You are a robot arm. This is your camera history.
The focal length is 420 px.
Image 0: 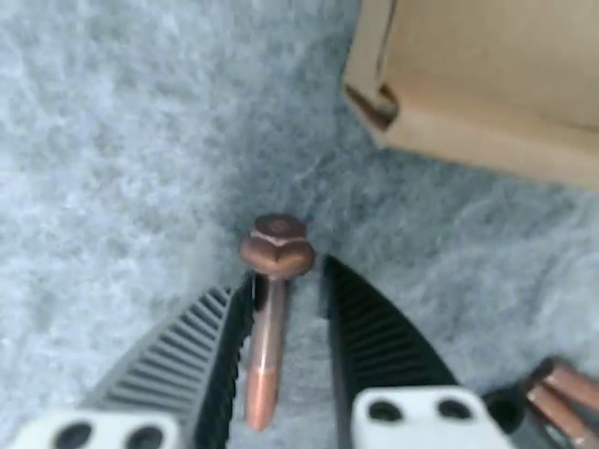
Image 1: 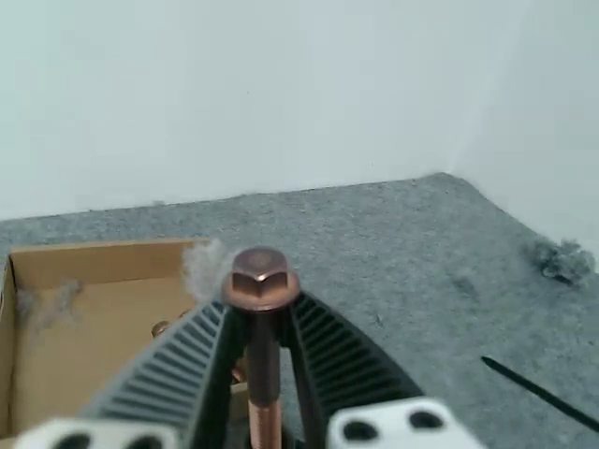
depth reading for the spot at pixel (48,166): 431 mm
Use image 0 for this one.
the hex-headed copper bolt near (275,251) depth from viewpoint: 106 mm
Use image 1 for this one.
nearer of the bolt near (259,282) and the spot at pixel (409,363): the bolt near (259,282)
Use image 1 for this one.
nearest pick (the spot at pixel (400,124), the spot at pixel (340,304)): the spot at pixel (340,304)
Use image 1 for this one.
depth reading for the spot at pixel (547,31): 539 mm
